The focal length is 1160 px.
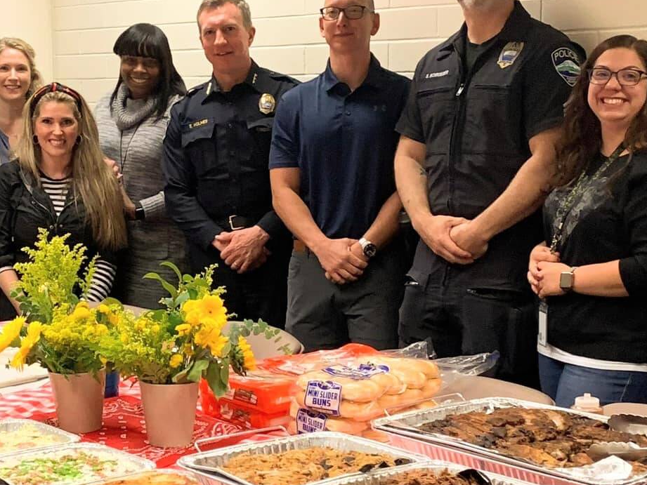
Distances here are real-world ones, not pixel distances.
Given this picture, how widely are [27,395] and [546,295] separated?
1.64 meters

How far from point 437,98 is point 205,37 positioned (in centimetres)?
99

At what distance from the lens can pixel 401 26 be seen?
181 inches

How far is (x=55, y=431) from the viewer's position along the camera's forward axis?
7.25ft

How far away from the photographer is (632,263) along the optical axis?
3.43m

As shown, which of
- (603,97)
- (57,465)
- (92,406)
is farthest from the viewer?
(603,97)

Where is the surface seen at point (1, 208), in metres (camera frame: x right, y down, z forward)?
(-1.19, -0.12, 4.21)

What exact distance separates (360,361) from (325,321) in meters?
1.80

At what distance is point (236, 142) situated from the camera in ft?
14.4

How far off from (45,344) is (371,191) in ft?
6.72

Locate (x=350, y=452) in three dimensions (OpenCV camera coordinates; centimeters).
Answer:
(4, 34, 190)

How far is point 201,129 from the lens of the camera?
14.4 ft

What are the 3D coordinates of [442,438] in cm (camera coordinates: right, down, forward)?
(19, 32, 190)

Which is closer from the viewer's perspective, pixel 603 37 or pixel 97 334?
pixel 97 334

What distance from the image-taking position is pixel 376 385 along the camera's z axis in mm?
2234

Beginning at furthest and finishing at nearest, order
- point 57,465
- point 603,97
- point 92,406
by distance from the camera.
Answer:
1. point 603,97
2. point 92,406
3. point 57,465

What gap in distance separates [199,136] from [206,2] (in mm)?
538

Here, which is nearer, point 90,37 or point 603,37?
point 603,37

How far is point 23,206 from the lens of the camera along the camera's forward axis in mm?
4180

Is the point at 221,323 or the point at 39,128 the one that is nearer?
the point at 221,323

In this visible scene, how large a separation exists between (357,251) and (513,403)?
1.99 m

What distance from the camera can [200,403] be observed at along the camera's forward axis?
2575mm

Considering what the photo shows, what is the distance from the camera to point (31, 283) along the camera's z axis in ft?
7.80
